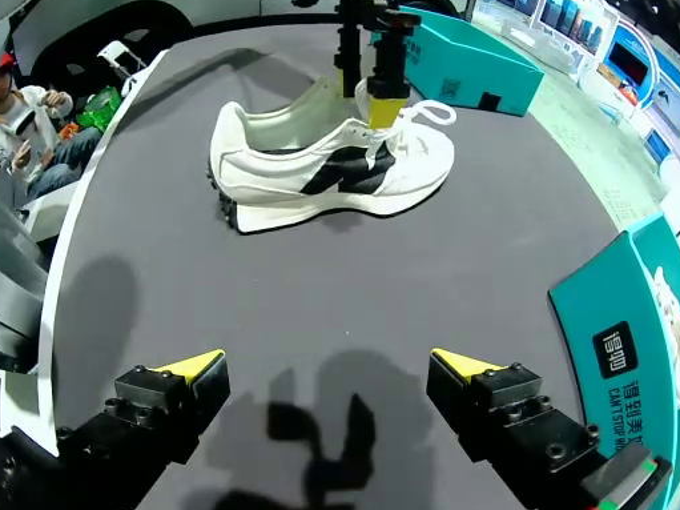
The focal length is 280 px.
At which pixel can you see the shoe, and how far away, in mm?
[330, 169], 249 mm

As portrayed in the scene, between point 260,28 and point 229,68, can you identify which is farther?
point 260,28

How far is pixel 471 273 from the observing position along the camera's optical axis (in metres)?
0.291

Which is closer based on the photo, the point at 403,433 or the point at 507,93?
the point at 403,433

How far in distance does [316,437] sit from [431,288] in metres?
0.181

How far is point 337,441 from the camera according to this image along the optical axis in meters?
0.198

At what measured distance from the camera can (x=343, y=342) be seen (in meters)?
0.243

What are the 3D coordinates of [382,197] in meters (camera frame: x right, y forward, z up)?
(0.046, 0.298, 0.062)

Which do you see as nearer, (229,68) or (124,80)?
(229,68)

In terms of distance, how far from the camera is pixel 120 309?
22.8 centimetres

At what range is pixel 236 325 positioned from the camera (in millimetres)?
240

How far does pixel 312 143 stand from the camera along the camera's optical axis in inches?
11.68

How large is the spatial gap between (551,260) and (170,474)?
507 millimetres

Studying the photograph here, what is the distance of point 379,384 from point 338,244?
0.145 meters

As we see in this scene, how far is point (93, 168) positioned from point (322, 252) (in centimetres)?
43.1

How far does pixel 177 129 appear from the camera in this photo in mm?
378

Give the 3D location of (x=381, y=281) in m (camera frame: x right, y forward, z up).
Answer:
(0.041, 0.276, -0.026)

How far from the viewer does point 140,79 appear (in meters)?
0.503
